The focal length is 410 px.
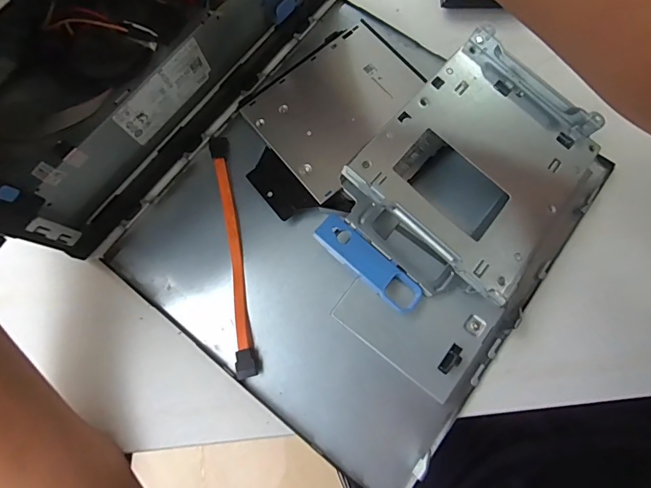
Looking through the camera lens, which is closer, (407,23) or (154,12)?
(154,12)

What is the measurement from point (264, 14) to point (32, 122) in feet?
0.602

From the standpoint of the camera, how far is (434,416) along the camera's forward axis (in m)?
0.289

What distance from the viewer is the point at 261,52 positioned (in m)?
0.335

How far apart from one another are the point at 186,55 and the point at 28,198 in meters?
0.136

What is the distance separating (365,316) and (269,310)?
7.2cm

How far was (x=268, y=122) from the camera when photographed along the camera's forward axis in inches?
12.56

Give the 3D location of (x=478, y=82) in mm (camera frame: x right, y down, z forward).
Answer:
(108, -114, 279)

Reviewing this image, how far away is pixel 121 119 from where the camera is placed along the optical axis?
277 mm

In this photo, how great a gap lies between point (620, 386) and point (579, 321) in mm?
45

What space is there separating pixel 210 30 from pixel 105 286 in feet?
0.665

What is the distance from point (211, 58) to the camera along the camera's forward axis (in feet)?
1.004

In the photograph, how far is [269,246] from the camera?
1.041 ft

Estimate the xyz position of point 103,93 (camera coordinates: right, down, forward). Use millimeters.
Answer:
(-143, -98, 265)

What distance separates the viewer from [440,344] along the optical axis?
0.918 ft

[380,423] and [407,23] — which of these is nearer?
[380,423]

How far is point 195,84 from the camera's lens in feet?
1.024

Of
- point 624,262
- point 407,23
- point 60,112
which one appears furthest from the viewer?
point 407,23

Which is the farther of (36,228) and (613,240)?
(613,240)

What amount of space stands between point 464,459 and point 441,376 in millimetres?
230

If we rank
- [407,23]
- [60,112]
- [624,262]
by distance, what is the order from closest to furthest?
1. [60,112]
2. [624,262]
3. [407,23]

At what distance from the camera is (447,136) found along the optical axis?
0.879 ft

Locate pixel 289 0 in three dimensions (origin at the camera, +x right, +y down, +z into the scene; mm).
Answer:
(-29, -197, 318)
